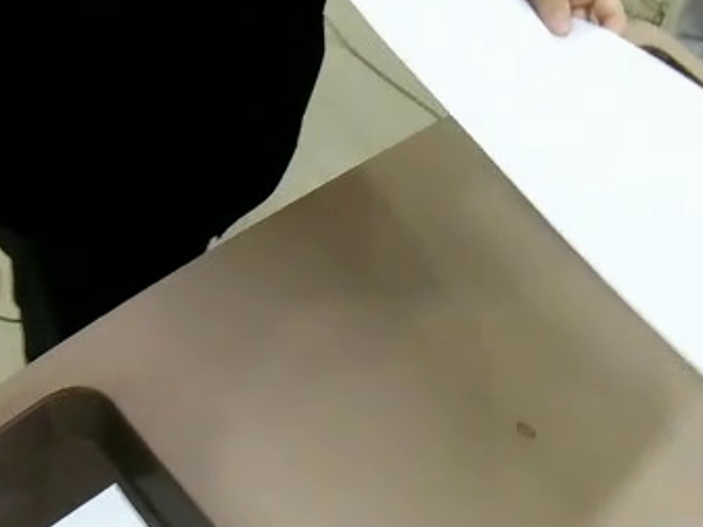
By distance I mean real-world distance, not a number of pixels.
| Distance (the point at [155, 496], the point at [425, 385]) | 7.7 inches |
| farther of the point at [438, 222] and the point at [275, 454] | the point at [438, 222] |
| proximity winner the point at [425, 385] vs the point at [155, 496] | the point at [155, 496] |
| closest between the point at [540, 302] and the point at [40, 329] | the point at [540, 302] |
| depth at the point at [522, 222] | 24.3 inches |
